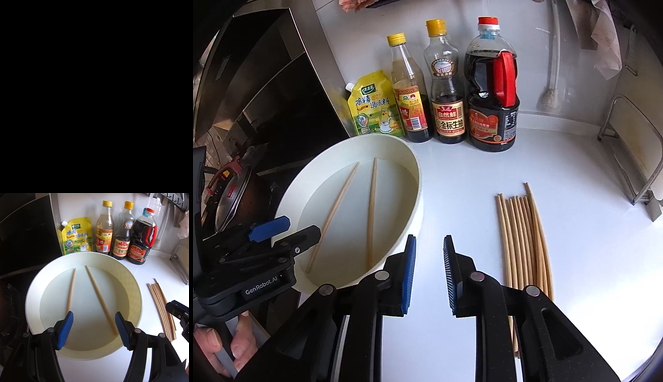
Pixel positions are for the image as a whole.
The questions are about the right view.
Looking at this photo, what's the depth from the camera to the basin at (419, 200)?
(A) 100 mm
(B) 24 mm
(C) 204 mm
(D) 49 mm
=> (C) 204 mm
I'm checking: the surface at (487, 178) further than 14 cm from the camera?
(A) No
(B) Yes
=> (B) Yes
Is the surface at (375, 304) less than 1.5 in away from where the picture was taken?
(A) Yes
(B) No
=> (B) No
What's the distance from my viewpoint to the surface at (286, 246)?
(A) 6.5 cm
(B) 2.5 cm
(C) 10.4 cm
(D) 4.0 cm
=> (C) 10.4 cm
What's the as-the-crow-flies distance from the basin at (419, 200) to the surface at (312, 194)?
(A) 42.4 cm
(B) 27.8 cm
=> (B) 27.8 cm
